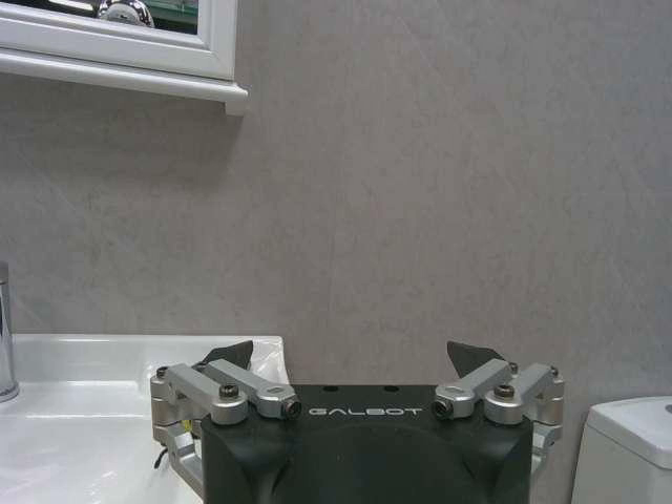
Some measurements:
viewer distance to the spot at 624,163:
33 inches
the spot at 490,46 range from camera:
29 inches
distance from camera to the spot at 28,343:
24 inches
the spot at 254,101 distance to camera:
26 inches
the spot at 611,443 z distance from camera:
33 inches
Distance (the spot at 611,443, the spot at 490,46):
32 inches
